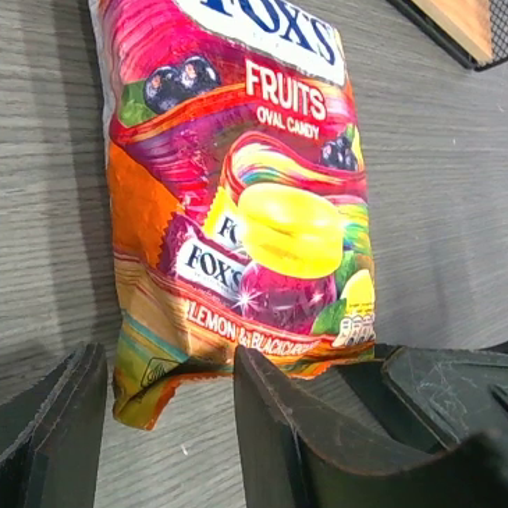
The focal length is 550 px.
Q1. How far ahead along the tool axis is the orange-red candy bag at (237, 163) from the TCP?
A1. About 5 centimetres

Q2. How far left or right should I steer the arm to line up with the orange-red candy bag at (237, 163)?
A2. Right by 2 centimetres

